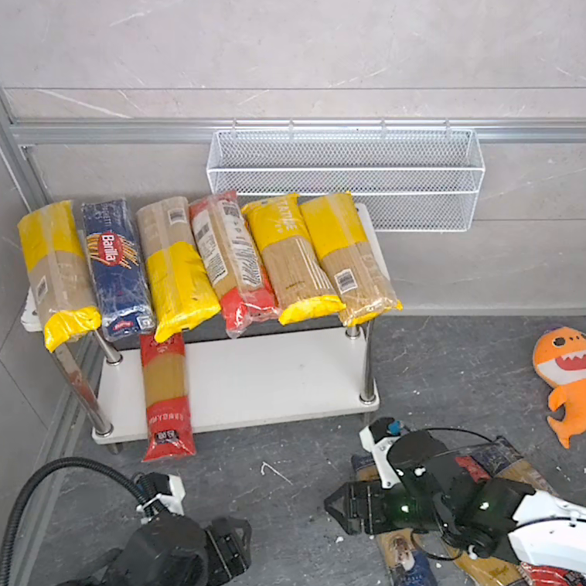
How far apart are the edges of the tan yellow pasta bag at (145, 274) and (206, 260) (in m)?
0.085
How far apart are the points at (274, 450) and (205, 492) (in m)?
0.141
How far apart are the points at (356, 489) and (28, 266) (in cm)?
54.9
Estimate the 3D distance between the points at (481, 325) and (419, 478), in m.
0.665
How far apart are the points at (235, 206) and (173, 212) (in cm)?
9.2
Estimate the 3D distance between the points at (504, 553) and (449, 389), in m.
0.536
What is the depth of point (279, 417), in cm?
98.5
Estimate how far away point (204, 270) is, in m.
0.778
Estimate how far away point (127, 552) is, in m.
0.518
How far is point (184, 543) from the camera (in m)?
0.518
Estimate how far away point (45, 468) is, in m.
0.544
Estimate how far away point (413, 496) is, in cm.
65.1
